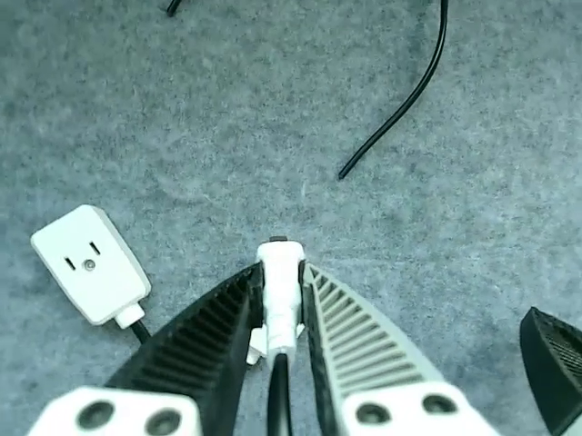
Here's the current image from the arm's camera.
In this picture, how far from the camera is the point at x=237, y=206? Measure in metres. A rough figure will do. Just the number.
0.21
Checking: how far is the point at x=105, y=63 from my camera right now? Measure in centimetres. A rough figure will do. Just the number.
21
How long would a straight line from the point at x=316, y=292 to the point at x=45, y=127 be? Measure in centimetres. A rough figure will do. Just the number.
16
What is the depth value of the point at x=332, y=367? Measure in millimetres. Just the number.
89
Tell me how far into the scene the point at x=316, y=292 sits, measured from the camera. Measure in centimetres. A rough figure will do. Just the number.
12
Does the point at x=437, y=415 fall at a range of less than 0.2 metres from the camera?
Yes.
